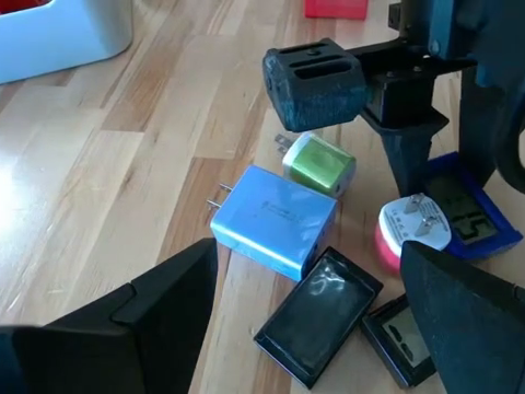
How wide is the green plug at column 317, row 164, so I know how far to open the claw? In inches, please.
about 1.1 in
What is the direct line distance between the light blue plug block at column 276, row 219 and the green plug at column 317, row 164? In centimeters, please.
about 4.1 cm
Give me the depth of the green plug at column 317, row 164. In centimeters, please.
about 20.2 cm
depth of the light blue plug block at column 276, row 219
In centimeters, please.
about 18.7 cm
